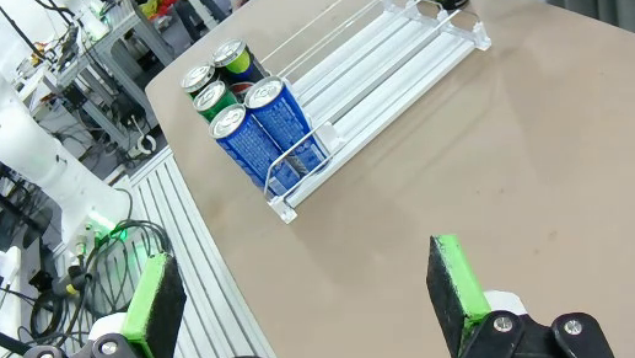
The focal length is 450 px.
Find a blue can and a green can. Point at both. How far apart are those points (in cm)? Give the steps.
Blue can: pixel (235, 129), depth ≈ 49.0 cm
Green can: pixel (216, 96), depth ≈ 55.5 cm
Gap across the image ≈ 5.8 cm
Depth gap = 55.5 - 49.0 = 6.5 cm
Straight-line distance = √(gap across the image² + depth gap²) = √(5.8² + 6.5²) = 8.7 cm
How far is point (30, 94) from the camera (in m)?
2.043
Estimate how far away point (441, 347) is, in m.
0.368
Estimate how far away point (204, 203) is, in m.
0.658
